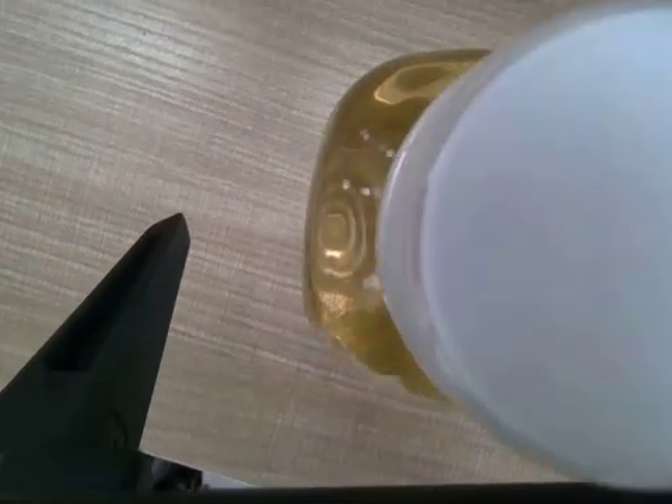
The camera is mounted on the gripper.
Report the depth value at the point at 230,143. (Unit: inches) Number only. 8.0
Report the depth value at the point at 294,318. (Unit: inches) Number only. 8.1
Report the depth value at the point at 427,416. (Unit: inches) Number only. 8.2
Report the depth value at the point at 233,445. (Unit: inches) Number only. 8.0
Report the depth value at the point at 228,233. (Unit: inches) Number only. 8.1
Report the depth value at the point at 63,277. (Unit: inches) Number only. 7.8
